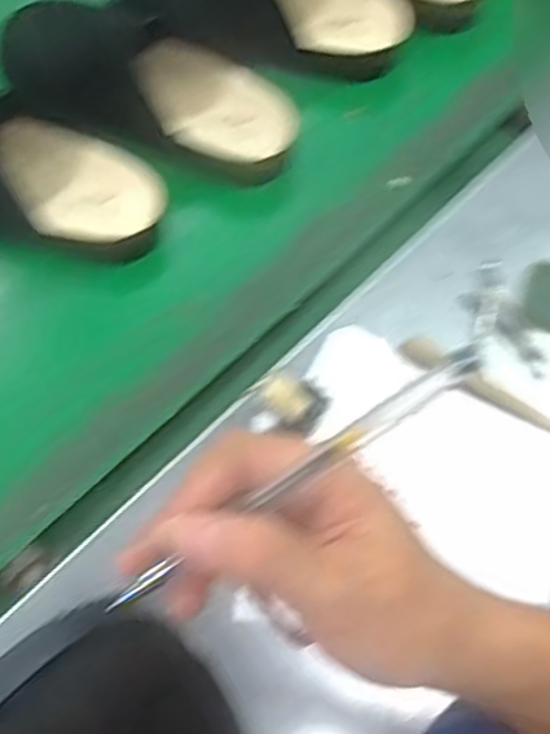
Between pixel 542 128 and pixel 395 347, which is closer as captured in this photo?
pixel 395 347

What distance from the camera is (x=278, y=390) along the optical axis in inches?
22.97

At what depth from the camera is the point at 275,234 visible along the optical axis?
707 millimetres

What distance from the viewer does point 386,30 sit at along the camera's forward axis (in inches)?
29.24

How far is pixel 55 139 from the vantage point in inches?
25.68

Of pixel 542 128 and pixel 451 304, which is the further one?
pixel 542 128

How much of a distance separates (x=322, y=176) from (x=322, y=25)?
13.7cm

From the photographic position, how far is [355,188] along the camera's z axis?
716mm

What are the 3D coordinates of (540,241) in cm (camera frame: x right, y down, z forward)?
(20.5, -9.7, 65.9)

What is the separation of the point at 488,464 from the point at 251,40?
403 millimetres

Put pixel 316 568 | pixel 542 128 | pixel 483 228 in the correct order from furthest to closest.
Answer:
pixel 542 128 > pixel 483 228 > pixel 316 568

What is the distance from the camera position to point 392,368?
0.624m

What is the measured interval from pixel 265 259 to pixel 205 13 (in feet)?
0.712

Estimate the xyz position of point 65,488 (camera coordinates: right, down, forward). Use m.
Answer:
(-0.158, 0.092, 0.601)

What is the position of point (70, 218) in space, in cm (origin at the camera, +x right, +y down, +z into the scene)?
(-16.0, -11.6, 63.2)

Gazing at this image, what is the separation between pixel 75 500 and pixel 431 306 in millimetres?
313

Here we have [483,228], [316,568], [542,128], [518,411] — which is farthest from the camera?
[542,128]

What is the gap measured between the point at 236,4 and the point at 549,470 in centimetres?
44.9

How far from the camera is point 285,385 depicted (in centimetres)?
58.4

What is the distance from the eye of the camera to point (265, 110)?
2.283 ft

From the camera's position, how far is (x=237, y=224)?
2.318 ft

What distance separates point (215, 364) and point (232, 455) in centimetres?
40.7

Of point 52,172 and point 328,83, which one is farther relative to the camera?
point 328,83
